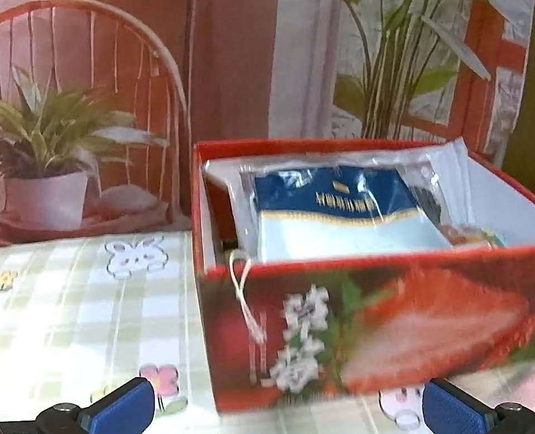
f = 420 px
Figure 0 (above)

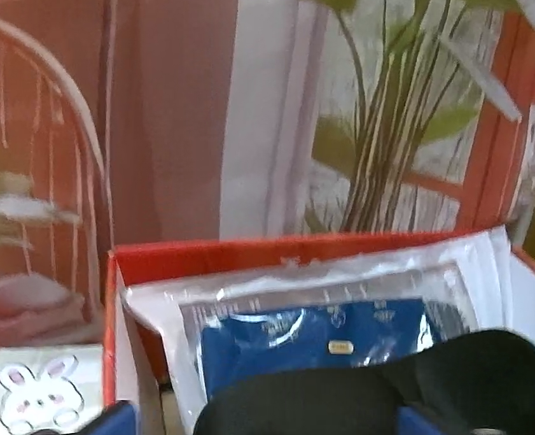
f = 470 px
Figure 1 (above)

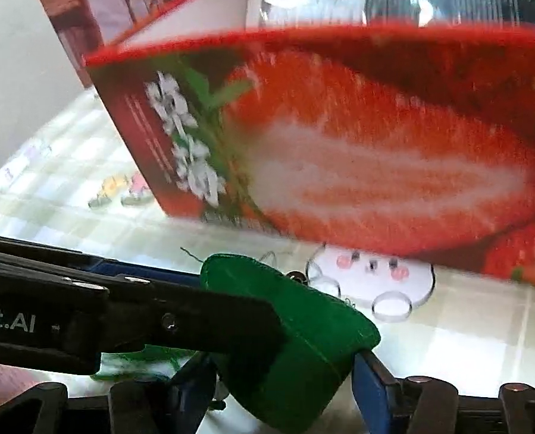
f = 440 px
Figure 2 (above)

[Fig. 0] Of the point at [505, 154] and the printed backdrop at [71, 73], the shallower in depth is the printed backdrop at [71, 73].
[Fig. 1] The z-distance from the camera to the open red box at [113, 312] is 231 mm.
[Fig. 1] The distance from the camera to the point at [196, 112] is 402 mm.
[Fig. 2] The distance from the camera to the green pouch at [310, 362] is 122 mm.
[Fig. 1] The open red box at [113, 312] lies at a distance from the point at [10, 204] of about 225 mm.
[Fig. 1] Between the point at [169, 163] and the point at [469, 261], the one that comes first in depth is the point at [469, 261].
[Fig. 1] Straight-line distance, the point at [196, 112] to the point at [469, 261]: 253 mm.
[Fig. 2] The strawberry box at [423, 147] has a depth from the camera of 170 mm.
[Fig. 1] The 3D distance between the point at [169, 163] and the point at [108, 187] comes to 58 mm.
